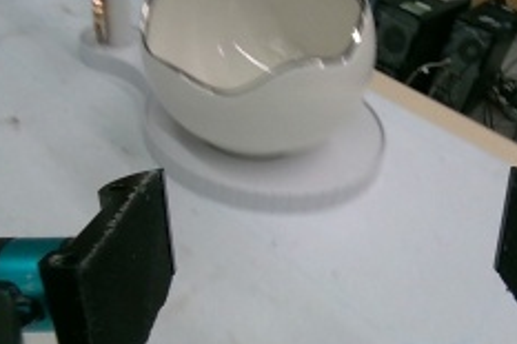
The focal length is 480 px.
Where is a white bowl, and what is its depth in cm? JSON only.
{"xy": [260, 36], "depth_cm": 32.6}
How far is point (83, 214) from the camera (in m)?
0.25
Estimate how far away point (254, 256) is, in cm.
25.8
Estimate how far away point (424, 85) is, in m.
1.79
